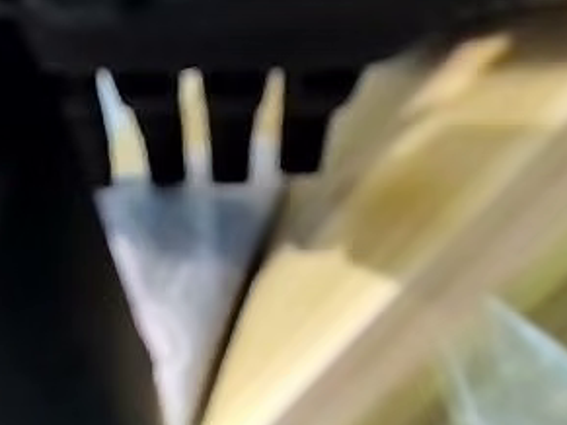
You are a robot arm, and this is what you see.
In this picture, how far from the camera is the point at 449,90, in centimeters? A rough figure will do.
13 centimeters, roughly.
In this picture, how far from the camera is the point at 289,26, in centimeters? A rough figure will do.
6 centimeters, roughly.
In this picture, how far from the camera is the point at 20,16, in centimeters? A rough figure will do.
6 centimeters, roughly.
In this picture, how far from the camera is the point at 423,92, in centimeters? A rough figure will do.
14 centimeters, roughly.
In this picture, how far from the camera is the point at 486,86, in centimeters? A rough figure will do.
12 centimeters, roughly.
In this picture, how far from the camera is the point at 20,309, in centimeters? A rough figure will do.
6 centimeters, roughly.
